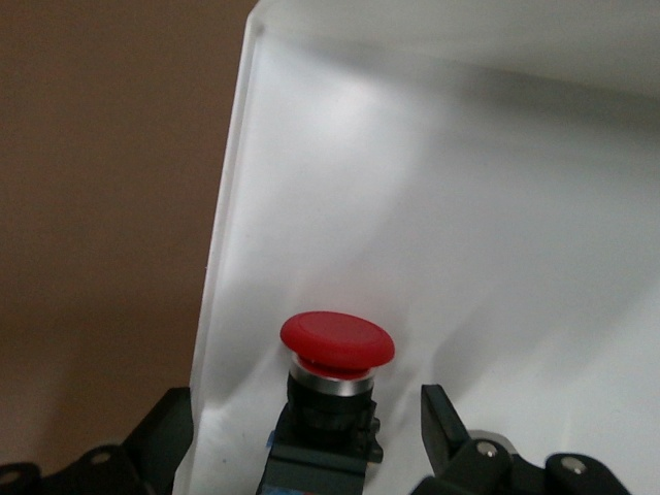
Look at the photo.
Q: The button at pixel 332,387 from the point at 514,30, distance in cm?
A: Roughly 22.9 cm in a straight line.
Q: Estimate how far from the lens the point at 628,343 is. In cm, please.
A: 25.6 cm, roughly.
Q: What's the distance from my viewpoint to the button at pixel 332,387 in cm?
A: That's 22.3 cm.
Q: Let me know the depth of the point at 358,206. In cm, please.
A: Close to 25.5 cm.
